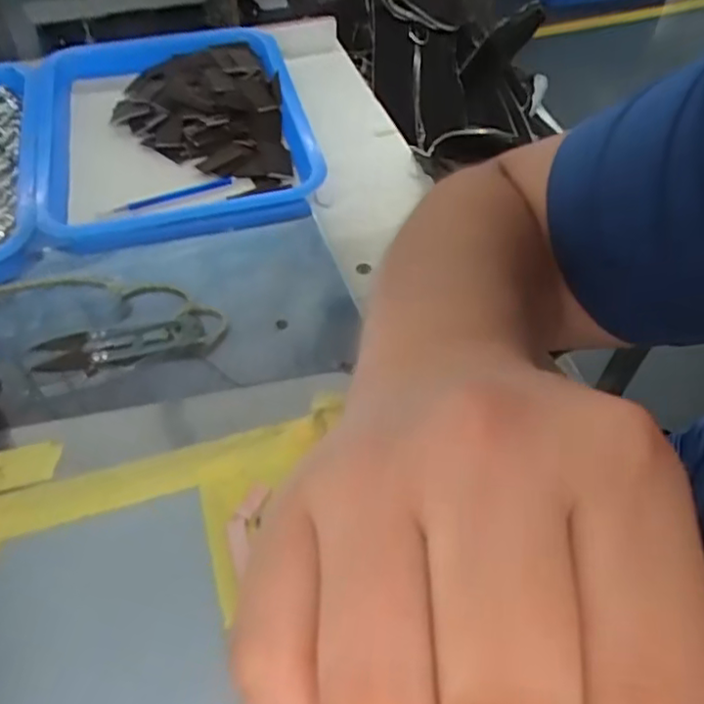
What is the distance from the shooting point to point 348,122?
56.5cm

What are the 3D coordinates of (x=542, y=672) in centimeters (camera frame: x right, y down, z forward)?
(2.8, 4.6, 9.2)

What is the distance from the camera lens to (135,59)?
2.012 ft

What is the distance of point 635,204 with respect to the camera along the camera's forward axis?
0.288 metres

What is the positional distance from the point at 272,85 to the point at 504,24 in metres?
0.278

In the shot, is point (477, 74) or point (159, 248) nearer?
point (159, 248)

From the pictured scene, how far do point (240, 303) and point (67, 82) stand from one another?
0.333 m

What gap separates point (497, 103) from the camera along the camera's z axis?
2.730 ft

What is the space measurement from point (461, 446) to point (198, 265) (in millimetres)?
364

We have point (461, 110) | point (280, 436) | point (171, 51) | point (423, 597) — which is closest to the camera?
point (423, 597)

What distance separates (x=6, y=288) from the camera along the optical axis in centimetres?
42.9

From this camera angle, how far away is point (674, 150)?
267 mm

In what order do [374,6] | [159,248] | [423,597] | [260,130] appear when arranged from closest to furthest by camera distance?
[423,597]
[159,248]
[260,130]
[374,6]

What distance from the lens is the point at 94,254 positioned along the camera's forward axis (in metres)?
0.457

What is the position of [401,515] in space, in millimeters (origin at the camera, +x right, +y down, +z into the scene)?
(9, 29, 114)

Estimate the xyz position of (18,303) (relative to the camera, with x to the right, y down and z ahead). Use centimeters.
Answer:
(-22.0, -3.2, 41.9)

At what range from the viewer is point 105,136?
56.3cm

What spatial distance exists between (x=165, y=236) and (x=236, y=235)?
5.1cm

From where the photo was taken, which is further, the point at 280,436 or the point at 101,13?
the point at 101,13

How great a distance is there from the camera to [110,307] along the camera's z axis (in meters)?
0.421

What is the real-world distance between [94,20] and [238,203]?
7.357 feet

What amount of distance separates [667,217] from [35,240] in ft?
1.332

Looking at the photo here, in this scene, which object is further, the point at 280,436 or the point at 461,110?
the point at 461,110
